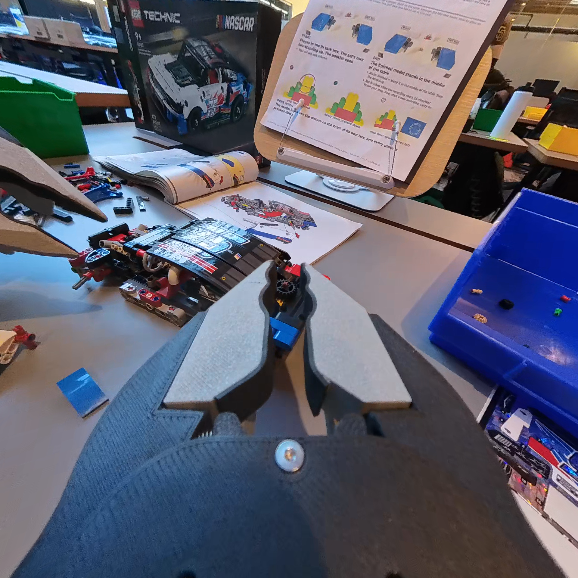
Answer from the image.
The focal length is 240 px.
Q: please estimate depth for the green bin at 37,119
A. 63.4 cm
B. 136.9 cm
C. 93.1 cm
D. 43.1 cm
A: D
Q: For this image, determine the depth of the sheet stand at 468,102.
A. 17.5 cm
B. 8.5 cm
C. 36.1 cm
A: C
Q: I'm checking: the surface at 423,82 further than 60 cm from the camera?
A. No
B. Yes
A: A
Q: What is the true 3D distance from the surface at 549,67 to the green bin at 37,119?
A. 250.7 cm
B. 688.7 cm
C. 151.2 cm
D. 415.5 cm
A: B
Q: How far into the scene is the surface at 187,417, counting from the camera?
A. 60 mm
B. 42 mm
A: A
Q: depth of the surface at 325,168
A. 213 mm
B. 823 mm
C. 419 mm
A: C
